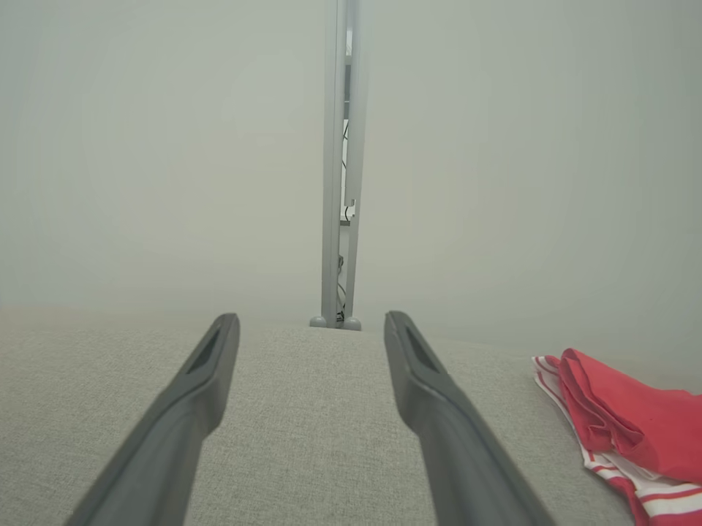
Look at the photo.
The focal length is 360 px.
When you look at this photo, can you tell me which of the two, the spot at pixel <535, 48> or the spot at pixel <33, 223>, is positioned farther away from the camera that took it?
the spot at pixel <33, 223>

Judging from the image, how far is the spot at pixel <511, 53> from the spot at pixel <660, 93> (millimetres)?
242 mm

At what distance from the camera does the spot at pixel <469, 253> appear (millimetres)?
743 mm

Estimate the camera's range to the spot at pixel <6, 483>. [millimetres]
206 mm

Quick one: depth of the spot at pixel <511, 53> (millimetres)?
642 mm

Compute the depth of the spot at pixel <660, 93> in camera coordinates. [millimetres]
633 mm

How far from the camera would you say the spot at pixel <23, 100> is (millimetres)?
727 mm

